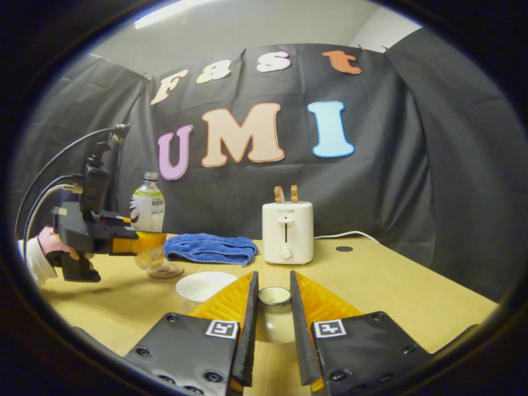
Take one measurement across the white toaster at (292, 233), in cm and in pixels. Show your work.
Real size ~ 12.9 cm
Edge pixels: (262, 233), (313, 233)
Size in the image = 313 - 262 = 51 px
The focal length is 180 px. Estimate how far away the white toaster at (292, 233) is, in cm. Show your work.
Depth = focal length * real size / size in the image = 180 * 12.9 / 51 = 45.5 cm
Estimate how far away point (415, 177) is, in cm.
56.8
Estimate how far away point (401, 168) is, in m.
0.587
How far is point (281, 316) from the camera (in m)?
0.100
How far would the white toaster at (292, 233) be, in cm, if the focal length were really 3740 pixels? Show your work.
Depth = focal length * real size / size in the image = 3740 * 12.9 / 51 = 946.0 cm
